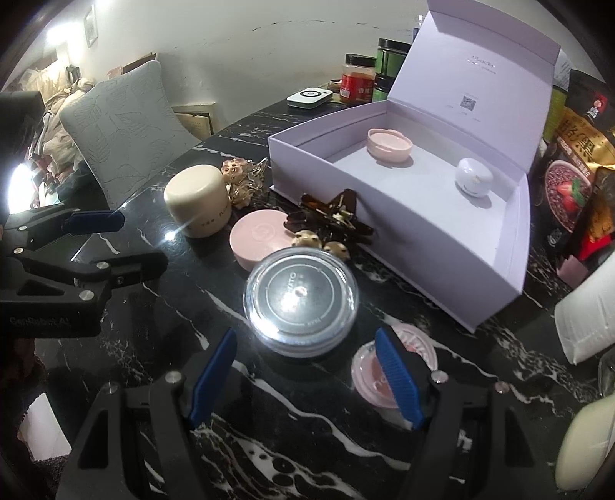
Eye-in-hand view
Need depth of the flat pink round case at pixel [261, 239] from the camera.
approx. 16.3cm
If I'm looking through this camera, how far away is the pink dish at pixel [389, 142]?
approx. 25.1cm
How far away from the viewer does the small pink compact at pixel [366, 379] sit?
approx. 12.3cm
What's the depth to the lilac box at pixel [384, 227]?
approx. 15.4cm
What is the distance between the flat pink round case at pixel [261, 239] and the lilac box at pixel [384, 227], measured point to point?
approx. 8.6cm
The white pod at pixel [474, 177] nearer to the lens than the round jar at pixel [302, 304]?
no
